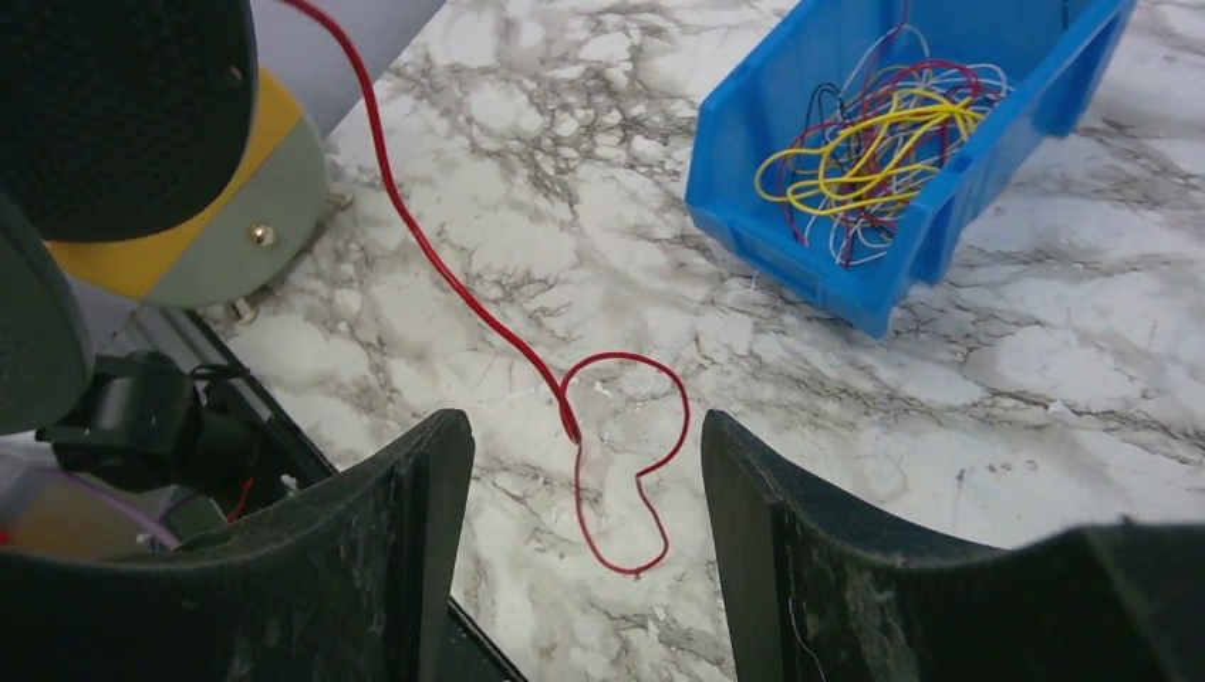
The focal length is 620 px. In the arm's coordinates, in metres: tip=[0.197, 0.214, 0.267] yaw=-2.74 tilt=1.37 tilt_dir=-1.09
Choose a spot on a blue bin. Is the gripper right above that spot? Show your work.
Blue bin: pixel (1069, 41)
Where the gripper would land: (746, 565)
Offset right in the image ≈ 0.204 m
Offset up in the image ≈ 0.224 m
Image right, in the arm's axes = (cos(yaw), sin(yaw)) = (cos(-2.74), sin(-2.74)) = (-0.920, -0.391)
Image up, in the arm's axes = (-sin(yaw), cos(yaw)) = (0.391, -0.920)
Move = offset right × image right + offset up × image up = 0.204 × (-0.920, -0.391) + 0.224 × (0.391, -0.920) = (-0.100, -0.286) m
Target = tip + move = (0.197, 0.214) + (-0.100, -0.286) = (0.097, -0.072) m
Length of the move = √((-0.100)² + (-0.286)²) = 0.303 m
Lined up (within 0.02 m)? 0.303 ≥ 0.02, so no
